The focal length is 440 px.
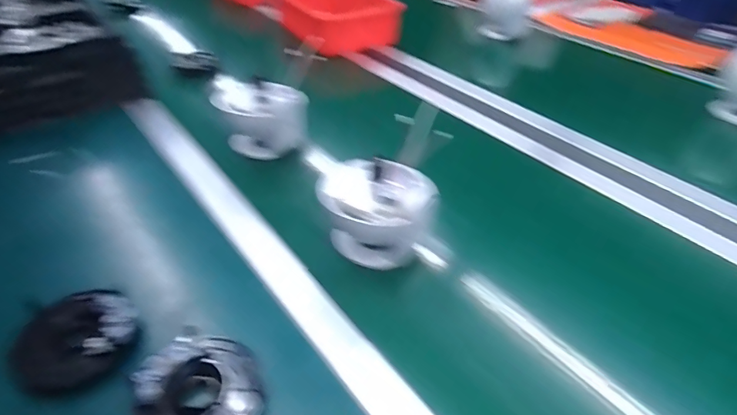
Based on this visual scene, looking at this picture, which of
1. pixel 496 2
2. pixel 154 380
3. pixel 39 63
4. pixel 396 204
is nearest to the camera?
pixel 154 380

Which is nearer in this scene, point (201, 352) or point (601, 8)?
point (201, 352)

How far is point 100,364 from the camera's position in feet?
1.281

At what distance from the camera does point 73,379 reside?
38.2cm

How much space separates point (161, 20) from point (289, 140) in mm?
909

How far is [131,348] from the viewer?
0.403 m

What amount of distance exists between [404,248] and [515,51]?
891mm

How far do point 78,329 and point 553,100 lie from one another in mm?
1124

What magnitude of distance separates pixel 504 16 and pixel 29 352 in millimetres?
1070

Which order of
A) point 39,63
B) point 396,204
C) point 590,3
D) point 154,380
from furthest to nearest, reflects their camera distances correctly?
point 590,3
point 39,63
point 396,204
point 154,380

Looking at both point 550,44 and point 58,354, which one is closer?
point 58,354

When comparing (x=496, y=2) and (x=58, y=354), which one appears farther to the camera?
(x=496, y=2)

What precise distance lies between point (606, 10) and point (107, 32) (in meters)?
1.184

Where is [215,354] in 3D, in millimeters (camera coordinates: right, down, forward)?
(-136, 131, 394)

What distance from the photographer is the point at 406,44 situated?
5.629 ft

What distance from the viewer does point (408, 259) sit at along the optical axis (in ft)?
1.665

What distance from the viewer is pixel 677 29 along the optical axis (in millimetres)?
1181

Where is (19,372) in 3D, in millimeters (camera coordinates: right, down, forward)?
(-298, 141, 379)

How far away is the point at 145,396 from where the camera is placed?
0.356 metres

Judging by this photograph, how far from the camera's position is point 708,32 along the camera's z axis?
1.100 meters

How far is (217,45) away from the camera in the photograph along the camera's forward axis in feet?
3.978

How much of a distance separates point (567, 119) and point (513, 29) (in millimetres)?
271

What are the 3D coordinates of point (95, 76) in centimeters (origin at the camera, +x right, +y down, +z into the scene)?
(-46.2, -22.2, 75.0)
